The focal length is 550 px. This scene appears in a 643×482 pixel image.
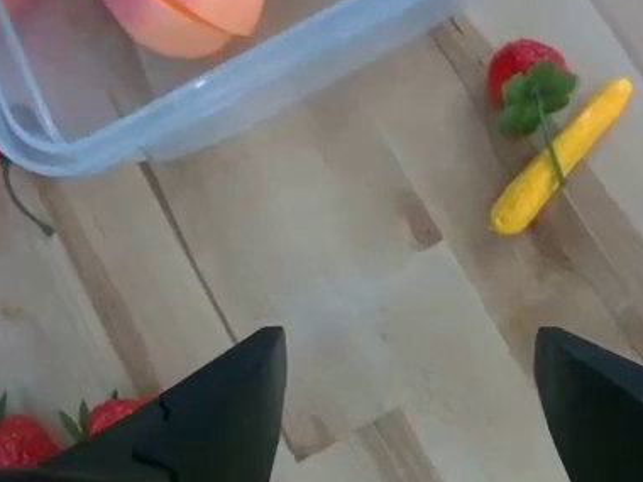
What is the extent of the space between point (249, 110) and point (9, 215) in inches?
4.35

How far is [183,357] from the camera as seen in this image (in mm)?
216

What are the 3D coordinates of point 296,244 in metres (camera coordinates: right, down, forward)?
(-0.009, 0.001, 0.209)

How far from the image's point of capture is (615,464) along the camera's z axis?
75 millimetres

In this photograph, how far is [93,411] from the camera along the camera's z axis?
200 millimetres

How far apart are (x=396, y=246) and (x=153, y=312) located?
3.86 inches

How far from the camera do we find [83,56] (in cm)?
23.8

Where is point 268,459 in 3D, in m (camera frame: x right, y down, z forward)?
(-0.009, 0.036, 0.091)

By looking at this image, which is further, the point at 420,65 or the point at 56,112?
the point at 56,112

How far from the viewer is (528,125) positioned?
183 mm

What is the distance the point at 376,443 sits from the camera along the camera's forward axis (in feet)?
0.643

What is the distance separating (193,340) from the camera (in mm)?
216

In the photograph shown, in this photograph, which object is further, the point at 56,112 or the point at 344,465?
the point at 56,112

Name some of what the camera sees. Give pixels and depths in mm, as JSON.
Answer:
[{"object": "strawberry", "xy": [523, 65], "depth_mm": 177}]

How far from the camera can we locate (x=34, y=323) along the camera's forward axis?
233 mm

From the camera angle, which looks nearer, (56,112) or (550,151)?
(550,151)

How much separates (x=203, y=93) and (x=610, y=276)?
0.470ft

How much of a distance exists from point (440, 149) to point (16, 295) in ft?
0.591
